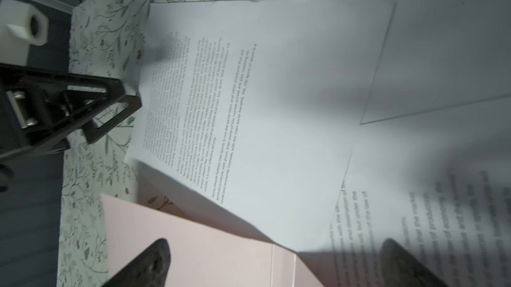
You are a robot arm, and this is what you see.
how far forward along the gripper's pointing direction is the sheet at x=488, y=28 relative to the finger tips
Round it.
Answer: The sheet at x=488, y=28 is 0.05 m ahead.
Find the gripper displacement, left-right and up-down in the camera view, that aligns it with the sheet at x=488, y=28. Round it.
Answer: About 0.11 m right and 0.08 m up.
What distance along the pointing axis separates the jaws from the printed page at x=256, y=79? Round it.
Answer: Still 0.12 m.
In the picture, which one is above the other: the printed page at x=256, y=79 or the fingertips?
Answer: In the picture, the printed page at x=256, y=79 is above the fingertips.
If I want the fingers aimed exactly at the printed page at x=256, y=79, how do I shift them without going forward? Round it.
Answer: The move is 0.02 m left and 0.04 m up.
